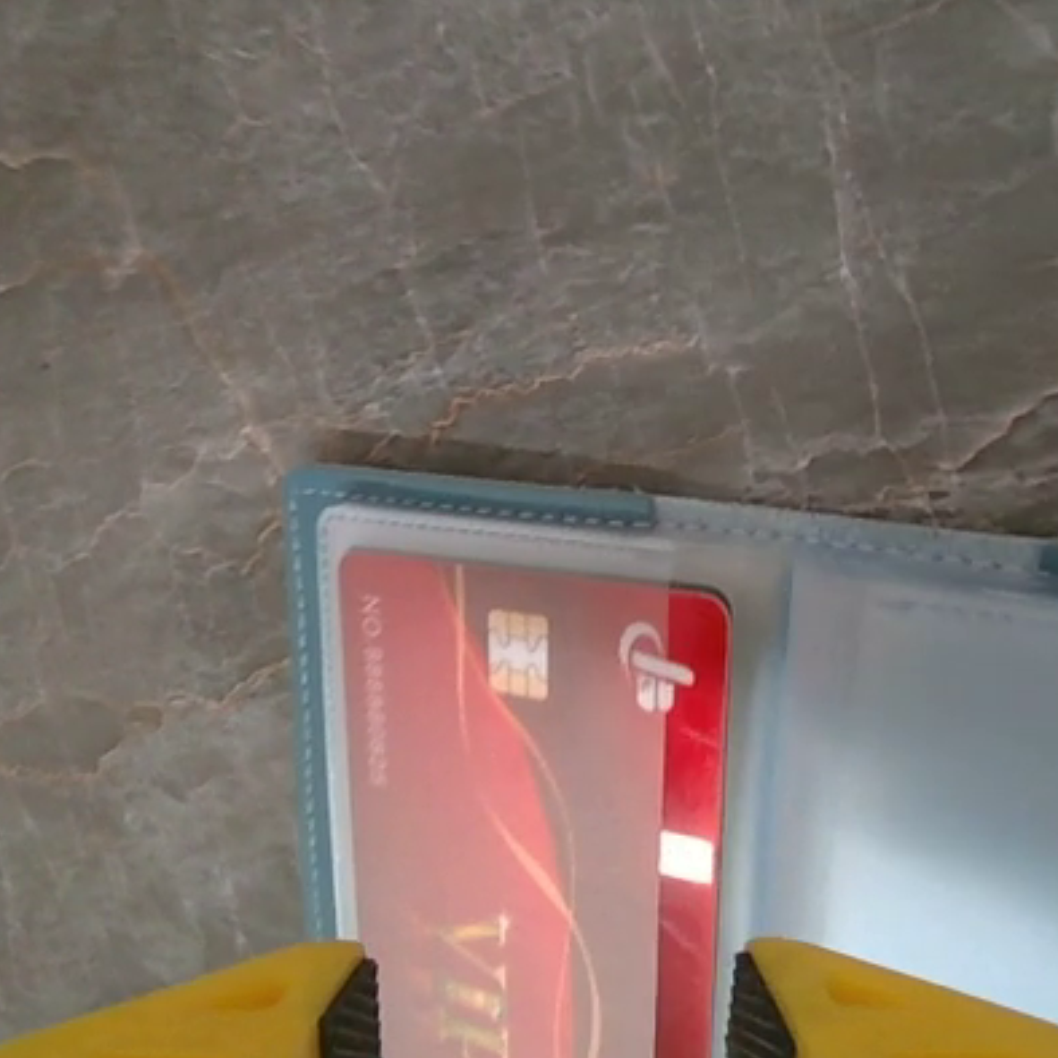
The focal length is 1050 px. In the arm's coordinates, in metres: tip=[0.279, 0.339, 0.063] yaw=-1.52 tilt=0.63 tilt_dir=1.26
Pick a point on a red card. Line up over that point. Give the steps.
Red card: at (527, 868)
Where the gripper would land: (724, 832)
Error right in the picture: about -0.026 m
Error up in the picture: about -0.012 m
Picture right, in the arm's axes = (cos(yaw), sin(yaw)) = (cos(-1.52), sin(-1.52)) = (0.051, -0.999)
Picture up, in the arm's axes = (-sin(yaw), cos(yaw)) = (0.999, 0.051)
Move = error right * picture right + error up * picture up = -0.026 * (0.051, -0.999) + (-0.012) * (0.999, 0.051) = (-0.013, 0.025) m
Target = tip + move = (0.279, 0.339) + (-0.013, 0.025) = (0.266, 0.364) m
Length of the move = sqrt((-0.013)^2 + 0.025^2) = 0.028 m
Lined up to begin with (within 0.02 m)? 0.028 >= 0.02, so no
